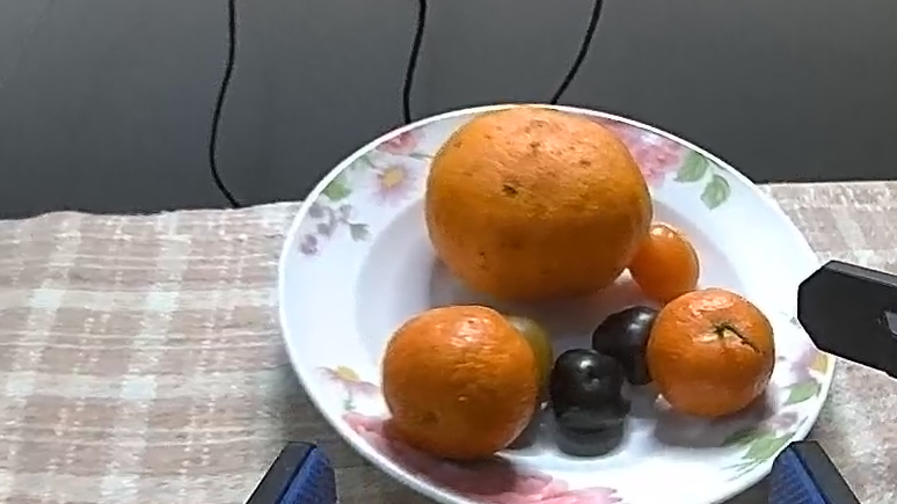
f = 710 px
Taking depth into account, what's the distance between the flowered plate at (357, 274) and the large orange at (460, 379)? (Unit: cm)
around 8.0 centimeters
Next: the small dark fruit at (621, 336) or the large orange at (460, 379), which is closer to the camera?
the large orange
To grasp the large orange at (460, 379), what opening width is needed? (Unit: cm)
around 3.7 centimeters
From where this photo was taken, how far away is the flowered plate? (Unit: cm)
around 22.5 centimeters
